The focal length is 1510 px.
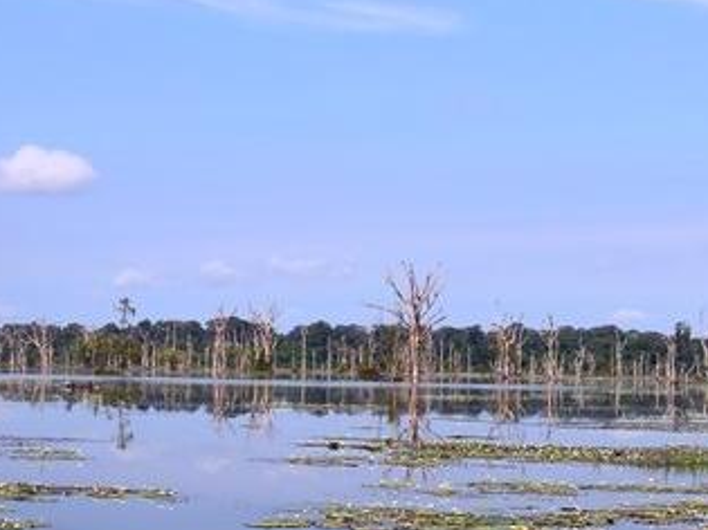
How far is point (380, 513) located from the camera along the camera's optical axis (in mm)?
18032

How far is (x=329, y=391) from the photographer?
72698 millimetres

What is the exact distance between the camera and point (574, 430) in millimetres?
39010

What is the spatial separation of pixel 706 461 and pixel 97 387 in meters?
48.3

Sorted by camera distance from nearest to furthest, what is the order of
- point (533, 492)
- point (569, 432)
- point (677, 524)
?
point (677, 524), point (533, 492), point (569, 432)

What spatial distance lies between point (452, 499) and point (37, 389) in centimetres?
4896

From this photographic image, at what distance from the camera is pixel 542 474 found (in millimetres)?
24392

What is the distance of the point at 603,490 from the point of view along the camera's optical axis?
21948mm

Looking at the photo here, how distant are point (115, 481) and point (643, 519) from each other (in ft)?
25.5

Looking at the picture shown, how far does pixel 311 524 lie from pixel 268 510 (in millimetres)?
1659

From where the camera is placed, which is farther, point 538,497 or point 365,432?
point 365,432

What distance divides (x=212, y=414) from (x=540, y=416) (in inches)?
419

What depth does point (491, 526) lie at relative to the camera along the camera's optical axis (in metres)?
16.9

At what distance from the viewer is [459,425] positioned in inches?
1578

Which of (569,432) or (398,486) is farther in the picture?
(569,432)

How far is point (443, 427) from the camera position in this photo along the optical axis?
38556 millimetres

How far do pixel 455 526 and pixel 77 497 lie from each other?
5264 mm

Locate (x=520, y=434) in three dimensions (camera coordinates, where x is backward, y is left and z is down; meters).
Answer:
(-36.10, -3.98, 4.07)

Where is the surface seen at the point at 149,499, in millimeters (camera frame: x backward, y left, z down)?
(-19389, 2660, 3056)

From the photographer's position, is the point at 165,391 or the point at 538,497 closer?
the point at 538,497

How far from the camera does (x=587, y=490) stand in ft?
71.9

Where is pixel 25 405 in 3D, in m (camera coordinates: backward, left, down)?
(-48.29, 10.64, 4.55)

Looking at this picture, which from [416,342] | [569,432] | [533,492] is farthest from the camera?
[416,342]
